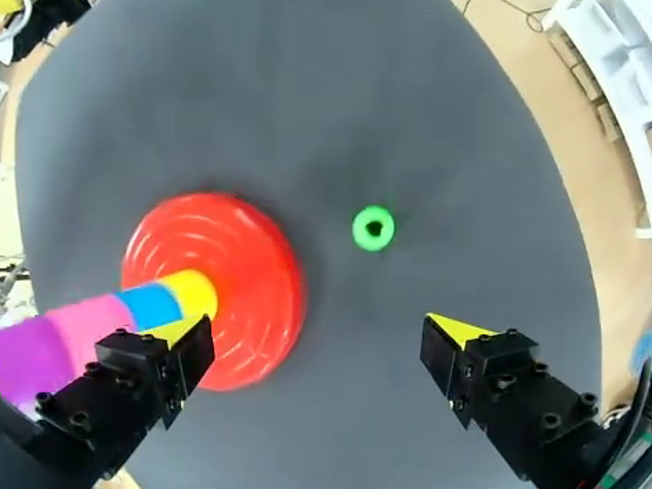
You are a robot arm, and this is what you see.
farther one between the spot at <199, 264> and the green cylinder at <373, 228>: The spot at <199, 264>
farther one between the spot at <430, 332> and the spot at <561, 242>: The spot at <561, 242>
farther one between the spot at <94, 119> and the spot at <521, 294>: The spot at <94, 119>
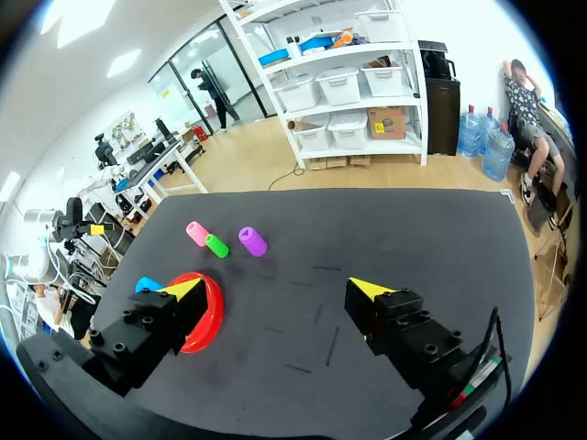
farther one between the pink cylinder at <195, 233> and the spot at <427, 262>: The pink cylinder at <195, 233>
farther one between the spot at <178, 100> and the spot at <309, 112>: The spot at <178, 100>
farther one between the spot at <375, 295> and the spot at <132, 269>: The spot at <132, 269>
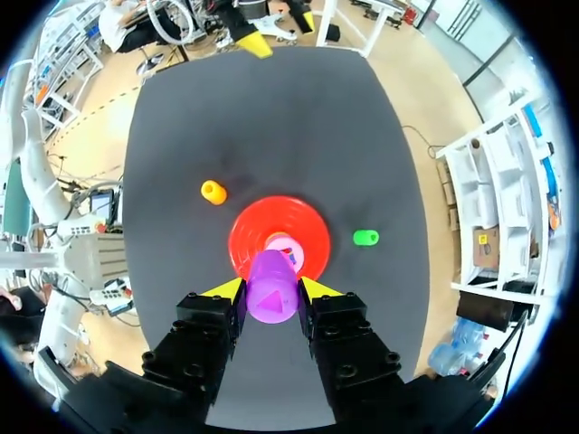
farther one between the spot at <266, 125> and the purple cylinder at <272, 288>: The spot at <266, 125>
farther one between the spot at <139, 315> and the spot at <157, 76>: The spot at <157, 76>
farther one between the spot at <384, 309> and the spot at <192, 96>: The spot at <192, 96>
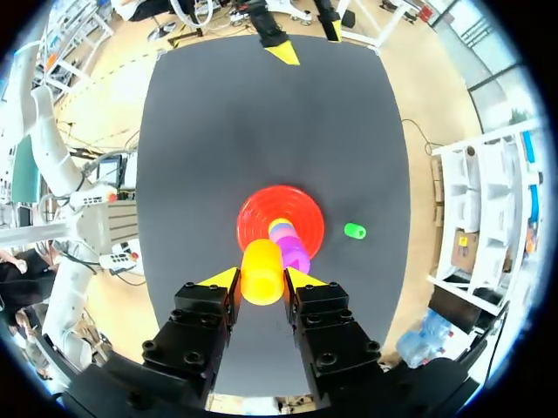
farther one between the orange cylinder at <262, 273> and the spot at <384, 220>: The spot at <384, 220>
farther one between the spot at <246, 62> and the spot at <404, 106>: The spot at <404, 106>
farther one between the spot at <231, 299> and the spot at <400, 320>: The spot at <400, 320>
